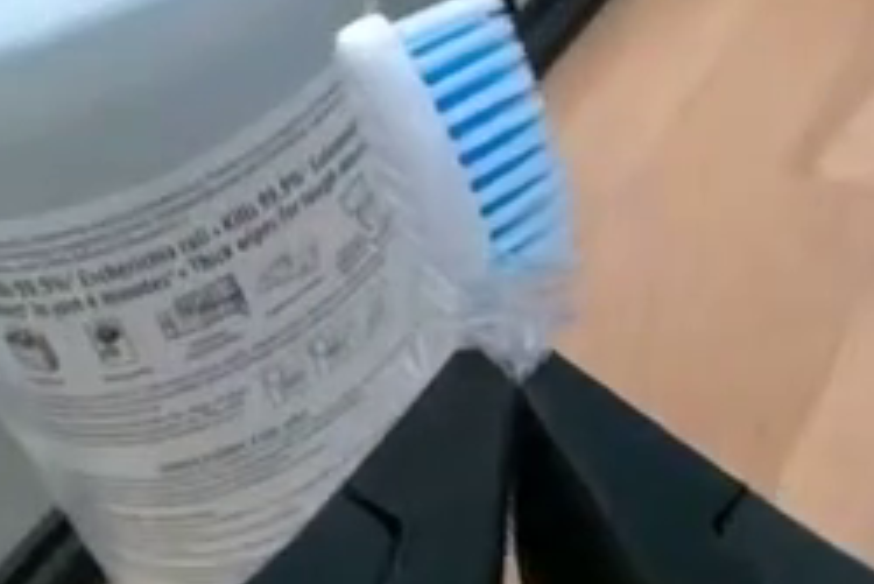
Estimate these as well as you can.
Operator: In the real world, how long is the toothbrush at column 435, row 68?
Robot: Approximately 26 millimetres.
Operator: What does the toothbrush at column 435, row 68 measure across?
Robot: Approximately 15 millimetres.
